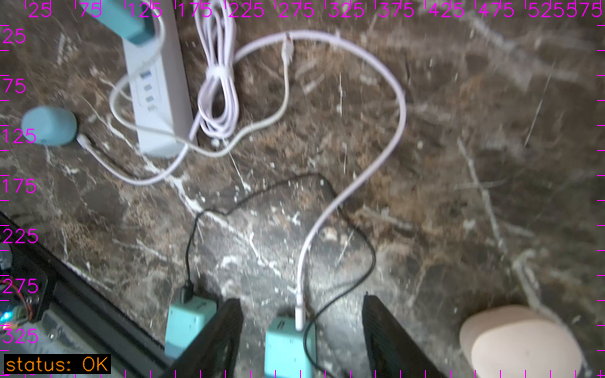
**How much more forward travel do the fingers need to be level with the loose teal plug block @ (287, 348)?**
Something like 3.8 cm.

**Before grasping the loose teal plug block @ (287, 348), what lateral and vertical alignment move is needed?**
Shift 1.2 cm left and 9.9 cm down.

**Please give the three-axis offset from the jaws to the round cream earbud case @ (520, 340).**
14.0 cm right, 5.4 cm down and 1.9 cm forward in the gripper frame.

